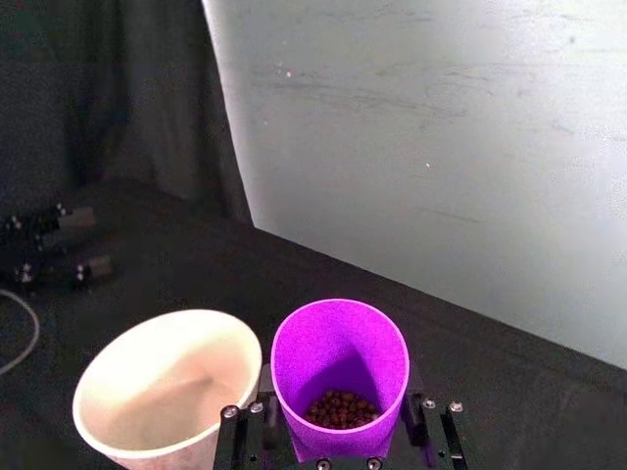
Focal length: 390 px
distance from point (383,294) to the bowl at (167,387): 25.2 cm
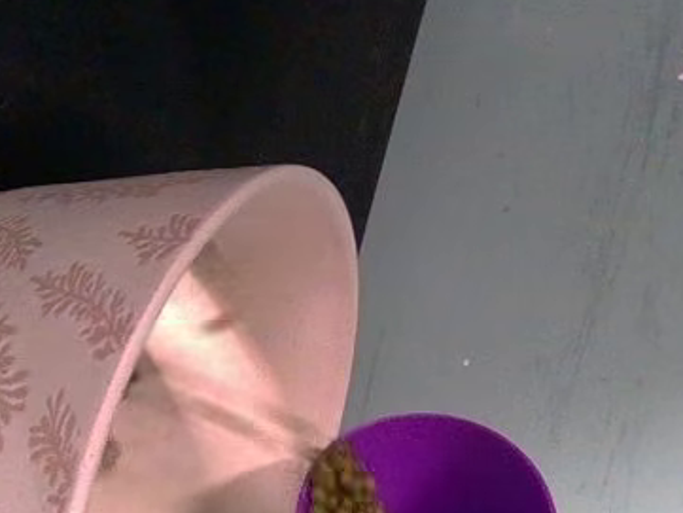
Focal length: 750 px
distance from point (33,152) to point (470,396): 58.7 cm
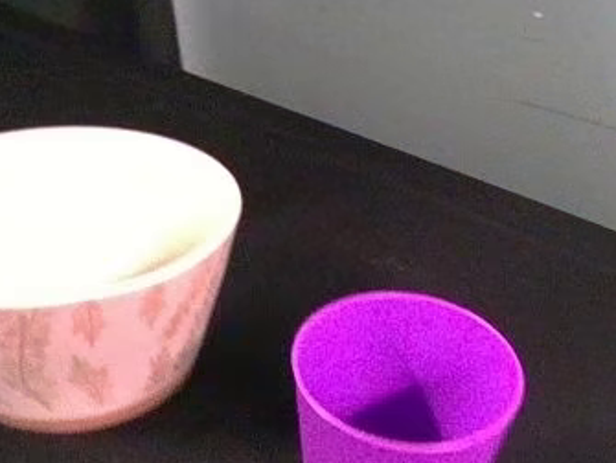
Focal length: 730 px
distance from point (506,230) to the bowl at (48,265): 24.8 cm
